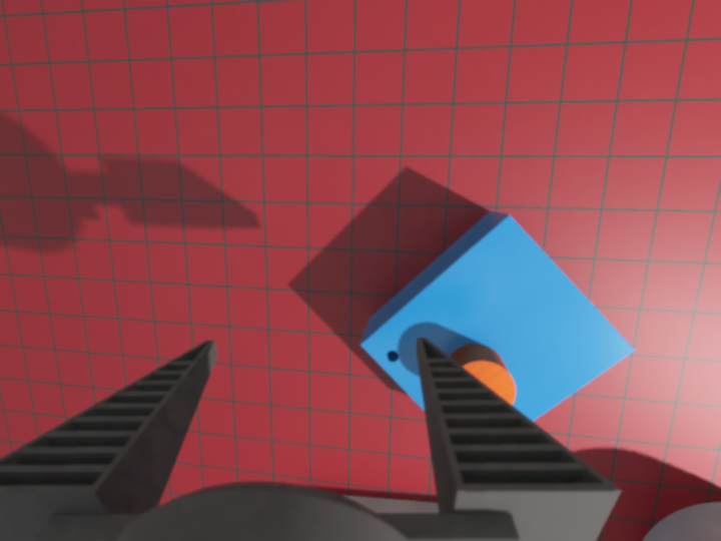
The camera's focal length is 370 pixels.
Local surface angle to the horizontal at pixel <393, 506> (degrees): 90 deg
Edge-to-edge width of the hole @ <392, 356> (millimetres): 6 mm
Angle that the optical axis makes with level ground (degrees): 76 deg
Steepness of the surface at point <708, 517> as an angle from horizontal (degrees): 82 deg
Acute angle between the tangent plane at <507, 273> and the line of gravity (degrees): 90 deg
